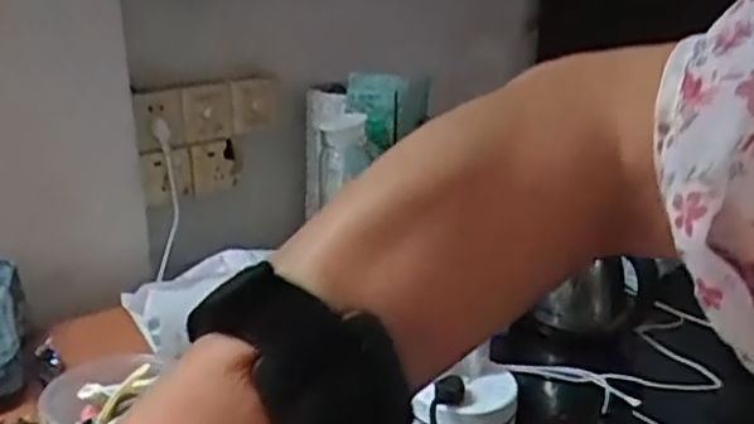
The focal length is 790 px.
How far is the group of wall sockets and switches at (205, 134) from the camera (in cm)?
103.9
